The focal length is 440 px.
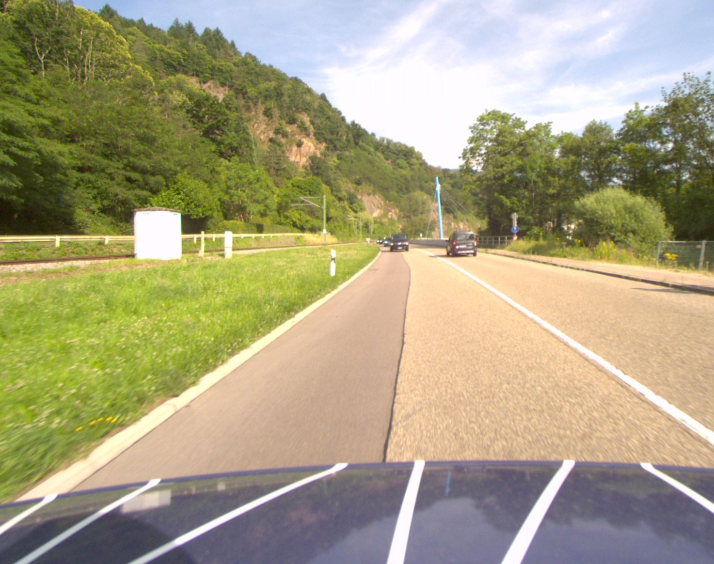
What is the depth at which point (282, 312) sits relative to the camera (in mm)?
9311

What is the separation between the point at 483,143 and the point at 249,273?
45977mm

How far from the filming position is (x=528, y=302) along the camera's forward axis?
33.1 feet

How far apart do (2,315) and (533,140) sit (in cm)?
4469

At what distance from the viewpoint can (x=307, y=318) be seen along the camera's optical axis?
9452 mm

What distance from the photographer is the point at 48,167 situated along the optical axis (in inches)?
1155

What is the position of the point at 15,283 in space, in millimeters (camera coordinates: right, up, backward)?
(-9756, 67, -14657)

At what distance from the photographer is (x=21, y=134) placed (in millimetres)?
25607

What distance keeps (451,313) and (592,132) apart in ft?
127

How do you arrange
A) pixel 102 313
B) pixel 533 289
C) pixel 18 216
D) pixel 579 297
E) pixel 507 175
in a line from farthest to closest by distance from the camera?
pixel 507 175 → pixel 18 216 → pixel 533 289 → pixel 579 297 → pixel 102 313

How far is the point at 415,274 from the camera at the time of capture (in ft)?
61.0

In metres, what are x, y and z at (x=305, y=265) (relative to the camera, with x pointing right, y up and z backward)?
(-2.21, 0.86, -21.52)

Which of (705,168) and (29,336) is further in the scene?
(705,168)

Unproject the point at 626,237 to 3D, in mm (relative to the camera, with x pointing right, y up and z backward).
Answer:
(14541, 2352, -21659)

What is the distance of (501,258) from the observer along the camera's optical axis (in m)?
27.0

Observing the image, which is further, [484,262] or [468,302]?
[484,262]

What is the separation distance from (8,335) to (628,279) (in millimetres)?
13982

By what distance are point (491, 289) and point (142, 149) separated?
3709 cm

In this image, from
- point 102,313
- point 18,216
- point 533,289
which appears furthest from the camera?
point 18,216

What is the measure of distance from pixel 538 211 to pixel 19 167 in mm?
44406

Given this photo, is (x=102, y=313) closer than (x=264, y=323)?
No

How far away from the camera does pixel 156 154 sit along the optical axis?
42.3m

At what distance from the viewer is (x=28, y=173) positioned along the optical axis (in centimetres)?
2772
